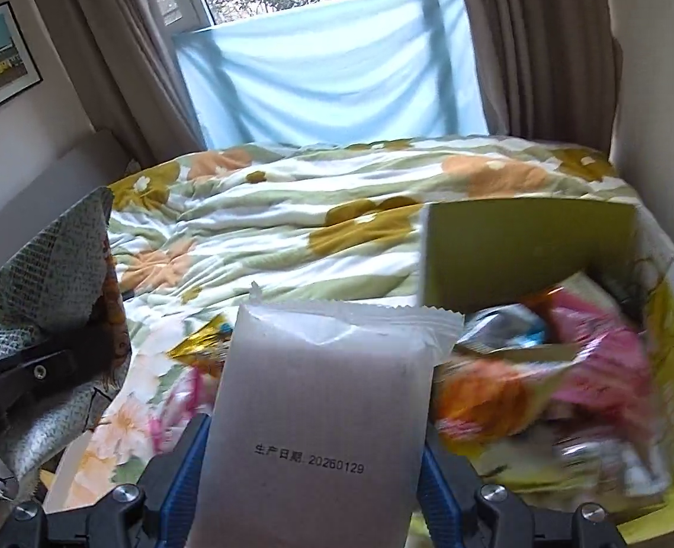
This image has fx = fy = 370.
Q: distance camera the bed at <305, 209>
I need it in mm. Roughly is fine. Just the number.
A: 914
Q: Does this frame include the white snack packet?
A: yes
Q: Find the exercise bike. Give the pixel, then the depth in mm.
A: exercise bike not found
